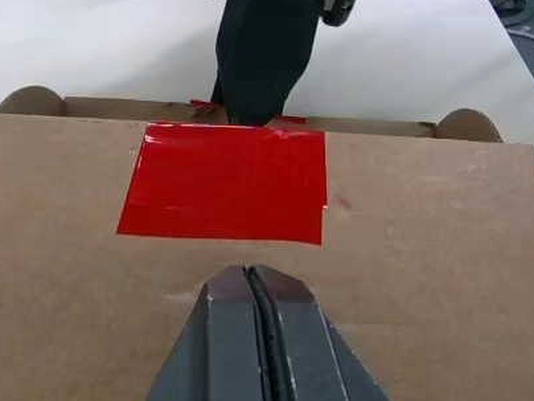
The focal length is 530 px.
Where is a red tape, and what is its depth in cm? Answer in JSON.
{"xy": [206, 183], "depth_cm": 12.0}
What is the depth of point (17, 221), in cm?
12.0
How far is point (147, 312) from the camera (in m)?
0.104
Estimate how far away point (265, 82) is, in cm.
15.3
